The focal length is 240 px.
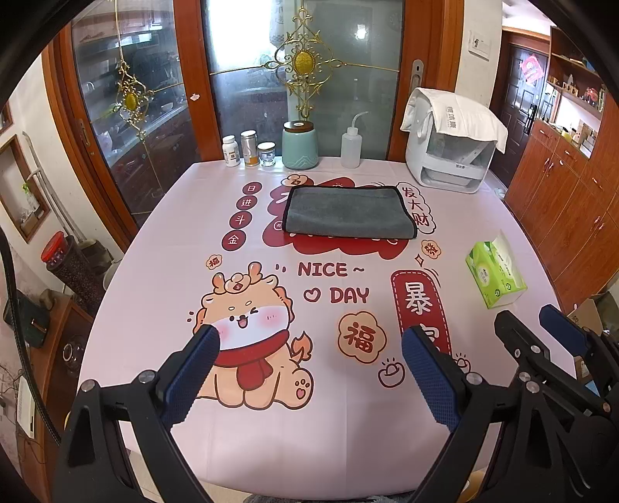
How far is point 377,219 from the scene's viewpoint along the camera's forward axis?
1.696ft

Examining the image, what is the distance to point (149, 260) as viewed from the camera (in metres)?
0.474

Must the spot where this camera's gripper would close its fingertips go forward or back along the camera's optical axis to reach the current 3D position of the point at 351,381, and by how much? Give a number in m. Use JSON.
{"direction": "forward", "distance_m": 0.189}

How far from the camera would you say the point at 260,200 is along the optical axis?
0.594 m

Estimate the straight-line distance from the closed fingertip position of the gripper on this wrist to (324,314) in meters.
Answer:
0.269

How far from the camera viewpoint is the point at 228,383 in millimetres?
317

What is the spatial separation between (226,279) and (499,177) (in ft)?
10.817

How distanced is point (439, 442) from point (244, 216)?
610 mm

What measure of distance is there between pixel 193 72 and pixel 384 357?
90.3 centimetres

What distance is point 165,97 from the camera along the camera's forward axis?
594 mm

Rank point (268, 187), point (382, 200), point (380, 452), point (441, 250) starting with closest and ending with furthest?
1. point (380, 452)
2. point (441, 250)
3. point (382, 200)
4. point (268, 187)

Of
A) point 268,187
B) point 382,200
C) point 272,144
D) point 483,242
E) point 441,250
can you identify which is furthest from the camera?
point 272,144

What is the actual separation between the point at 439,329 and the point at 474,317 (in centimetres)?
9.3

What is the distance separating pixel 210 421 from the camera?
275 mm

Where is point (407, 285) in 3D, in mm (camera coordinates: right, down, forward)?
(191, 45, 425)

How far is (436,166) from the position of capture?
1.848 feet

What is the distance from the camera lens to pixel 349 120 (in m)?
0.687

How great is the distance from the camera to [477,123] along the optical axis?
0.436 metres

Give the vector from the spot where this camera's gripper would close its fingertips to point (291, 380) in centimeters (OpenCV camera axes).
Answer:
(-2.4, 14.1, 19.3)

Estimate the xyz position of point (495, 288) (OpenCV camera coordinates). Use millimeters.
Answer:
(364, 50, 355)

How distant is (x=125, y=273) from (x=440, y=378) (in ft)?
2.026

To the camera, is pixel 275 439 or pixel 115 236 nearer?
pixel 275 439

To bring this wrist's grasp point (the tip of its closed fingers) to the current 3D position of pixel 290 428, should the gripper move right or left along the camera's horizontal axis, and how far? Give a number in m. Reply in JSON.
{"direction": "left", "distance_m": 0.024}

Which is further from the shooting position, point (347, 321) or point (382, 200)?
point (382, 200)

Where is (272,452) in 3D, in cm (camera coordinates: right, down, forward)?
(-4.9, 26.6, 25.2)

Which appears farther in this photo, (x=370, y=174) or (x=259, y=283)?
(x=370, y=174)

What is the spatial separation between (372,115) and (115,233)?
1422 mm
